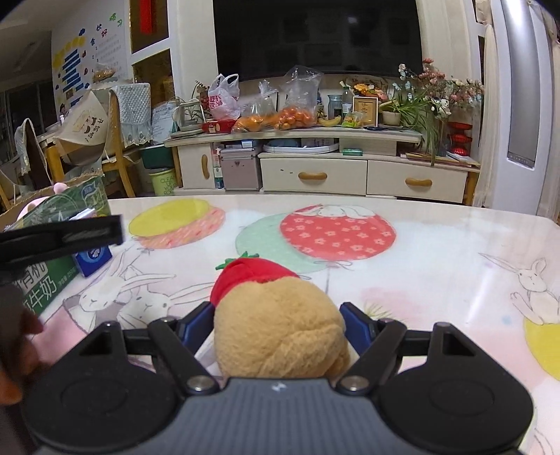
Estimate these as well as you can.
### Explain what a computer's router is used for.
A router passes data between networks, such as a home network and the internet.

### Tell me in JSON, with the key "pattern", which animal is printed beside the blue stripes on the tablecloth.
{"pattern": "rabbits; the cloth has no blue stripes, but large coloured round spots"}

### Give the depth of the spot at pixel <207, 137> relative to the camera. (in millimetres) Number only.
1225

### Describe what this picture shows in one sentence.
A black gripper is at a brown and red plush-like object on a table with a rabbit-patterned cloth, with a cabinet holding bags and flowers in the background.

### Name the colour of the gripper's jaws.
Black, with some blue

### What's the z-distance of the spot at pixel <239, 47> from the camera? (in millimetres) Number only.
1131

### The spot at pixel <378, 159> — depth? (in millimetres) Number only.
1069

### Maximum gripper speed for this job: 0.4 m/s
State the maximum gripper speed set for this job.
0.4 m/s

